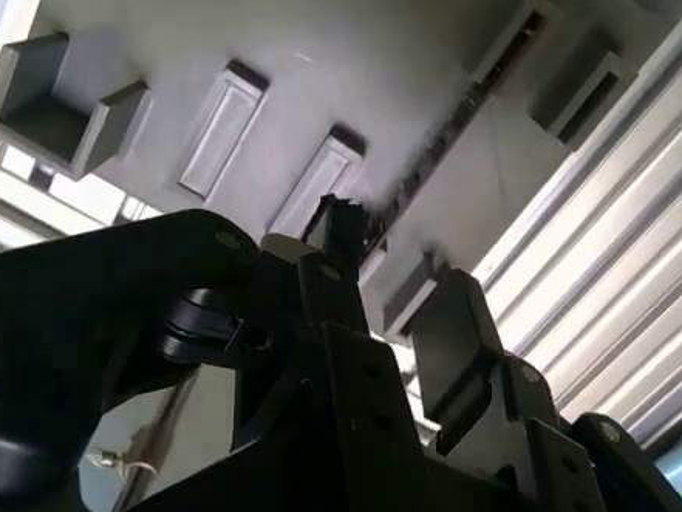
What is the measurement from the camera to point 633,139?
0.258 meters

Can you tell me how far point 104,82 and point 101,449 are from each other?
1.074 ft

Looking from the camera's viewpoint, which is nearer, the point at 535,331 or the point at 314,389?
the point at 314,389

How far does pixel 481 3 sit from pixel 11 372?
8.47 inches

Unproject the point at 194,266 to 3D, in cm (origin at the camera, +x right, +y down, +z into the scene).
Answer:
(-2.4, 0.2, 10.2)

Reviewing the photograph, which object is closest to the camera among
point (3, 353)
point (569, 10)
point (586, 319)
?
point (3, 353)

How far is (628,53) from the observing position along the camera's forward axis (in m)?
0.236

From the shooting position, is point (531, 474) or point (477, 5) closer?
point (531, 474)

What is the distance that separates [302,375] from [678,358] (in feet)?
0.917

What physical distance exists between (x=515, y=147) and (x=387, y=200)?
0.058 meters

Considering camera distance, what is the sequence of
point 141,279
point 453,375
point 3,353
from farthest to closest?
point 453,375, point 141,279, point 3,353

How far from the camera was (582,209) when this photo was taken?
27.3 cm

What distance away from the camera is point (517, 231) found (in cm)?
27.9

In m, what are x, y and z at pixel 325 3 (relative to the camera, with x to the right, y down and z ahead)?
(-0.005, -0.095, 0.236)

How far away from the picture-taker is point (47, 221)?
291mm

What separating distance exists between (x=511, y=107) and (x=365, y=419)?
0.655 feet

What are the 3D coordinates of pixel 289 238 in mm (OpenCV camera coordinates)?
(-10, -3, 129)

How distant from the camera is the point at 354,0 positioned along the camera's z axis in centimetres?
23.5

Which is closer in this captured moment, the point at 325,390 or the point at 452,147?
the point at 325,390

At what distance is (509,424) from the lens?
100mm

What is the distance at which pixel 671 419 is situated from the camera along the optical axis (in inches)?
12.64

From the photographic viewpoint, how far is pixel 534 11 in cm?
21.3

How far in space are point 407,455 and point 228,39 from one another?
20.7 cm
